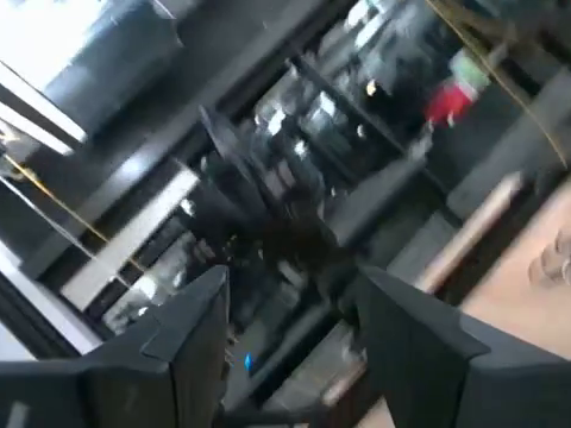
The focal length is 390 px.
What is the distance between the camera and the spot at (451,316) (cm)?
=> 7.5 cm
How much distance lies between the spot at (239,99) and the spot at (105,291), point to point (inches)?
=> 75.5 in
